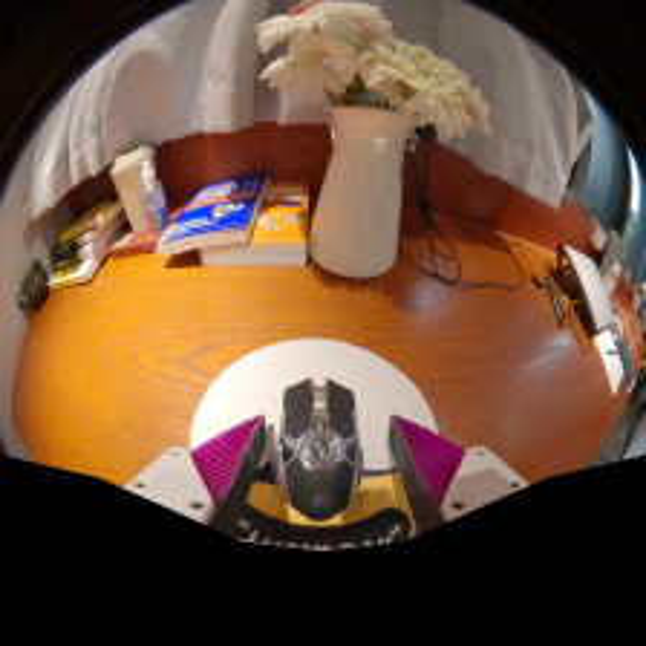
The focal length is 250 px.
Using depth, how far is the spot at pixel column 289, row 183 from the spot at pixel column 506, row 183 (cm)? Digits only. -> 50.4
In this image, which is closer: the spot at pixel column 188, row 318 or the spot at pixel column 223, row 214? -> spot at pixel column 188, row 318
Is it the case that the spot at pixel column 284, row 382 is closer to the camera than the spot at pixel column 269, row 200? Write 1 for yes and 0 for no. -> 1
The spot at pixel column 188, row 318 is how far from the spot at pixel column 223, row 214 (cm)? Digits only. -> 15.7
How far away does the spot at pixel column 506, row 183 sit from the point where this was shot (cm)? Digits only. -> 40.3
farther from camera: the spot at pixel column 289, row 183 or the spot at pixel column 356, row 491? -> spot at pixel column 289, row 183
